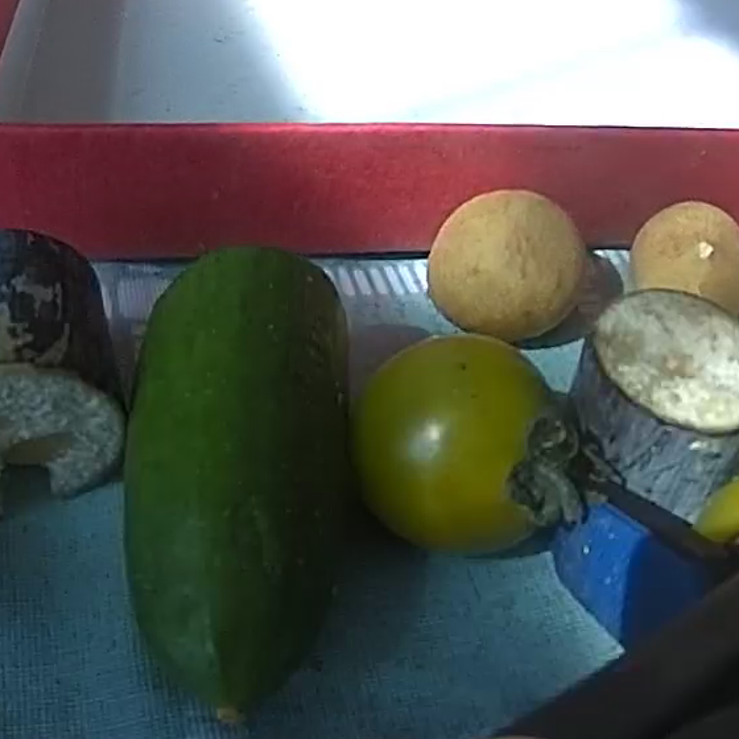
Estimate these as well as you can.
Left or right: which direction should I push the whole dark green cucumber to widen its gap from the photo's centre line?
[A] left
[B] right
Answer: A
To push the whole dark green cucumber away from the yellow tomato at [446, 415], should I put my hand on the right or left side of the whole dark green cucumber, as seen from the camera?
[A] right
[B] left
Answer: A
